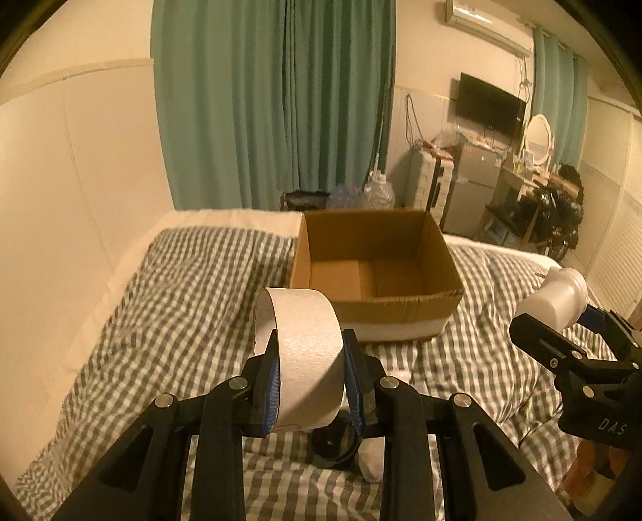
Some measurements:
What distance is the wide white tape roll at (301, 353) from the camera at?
I'd estimate 10.3 centimeters.

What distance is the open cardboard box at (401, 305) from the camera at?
I'd estimate 30.7 centimeters.

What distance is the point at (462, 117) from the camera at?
I'd estimate 163.4 centimeters.

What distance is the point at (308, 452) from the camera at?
I'd estimate 24.1 centimeters.

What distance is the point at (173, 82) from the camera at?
I'd estimate 57.3 centimeters.

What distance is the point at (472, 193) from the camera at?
I'd estimate 170.0 centimeters.

